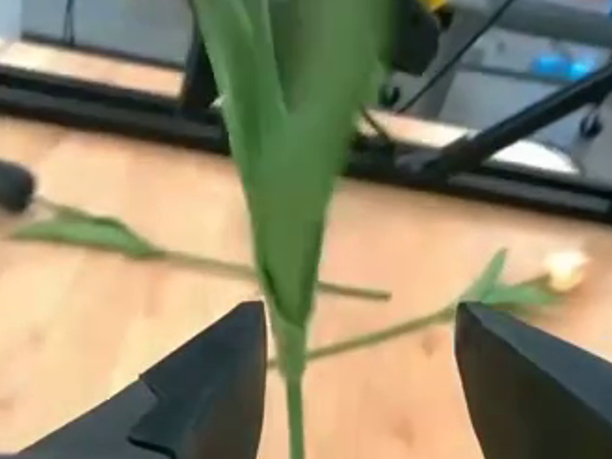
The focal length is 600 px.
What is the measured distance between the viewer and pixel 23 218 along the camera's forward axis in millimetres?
460

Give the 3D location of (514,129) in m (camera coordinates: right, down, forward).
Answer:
(0.205, -0.099, 0.594)

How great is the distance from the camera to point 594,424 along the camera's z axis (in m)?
0.064

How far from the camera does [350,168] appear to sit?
0.612 meters

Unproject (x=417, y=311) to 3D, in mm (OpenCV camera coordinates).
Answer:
(87, 64, 469)

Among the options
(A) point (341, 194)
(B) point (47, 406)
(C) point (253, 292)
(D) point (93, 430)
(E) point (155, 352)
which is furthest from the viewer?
(A) point (341, 194)

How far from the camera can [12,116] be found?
22.68 inches

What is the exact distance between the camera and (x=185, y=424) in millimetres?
64

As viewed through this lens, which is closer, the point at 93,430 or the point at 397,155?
the point at 93,430

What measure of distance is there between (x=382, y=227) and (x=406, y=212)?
4.3 centimetres

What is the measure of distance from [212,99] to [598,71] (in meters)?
0.408

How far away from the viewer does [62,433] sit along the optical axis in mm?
63

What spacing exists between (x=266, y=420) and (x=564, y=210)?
43.4 cm

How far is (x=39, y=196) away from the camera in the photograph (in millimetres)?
489

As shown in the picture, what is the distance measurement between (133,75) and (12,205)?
295mm

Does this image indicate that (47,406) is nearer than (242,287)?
Yes

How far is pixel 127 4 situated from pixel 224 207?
10.412 ft

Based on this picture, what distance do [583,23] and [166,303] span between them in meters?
2.297

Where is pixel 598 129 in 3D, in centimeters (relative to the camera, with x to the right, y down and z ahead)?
(153.5, -52.7, 315.5)

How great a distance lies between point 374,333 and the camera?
0.436 metres

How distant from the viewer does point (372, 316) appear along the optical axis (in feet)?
1.490

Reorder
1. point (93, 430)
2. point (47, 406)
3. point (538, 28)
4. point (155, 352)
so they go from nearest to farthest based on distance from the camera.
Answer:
point (93, 430), point (47, 406), point (155, 352), point (538, 28)
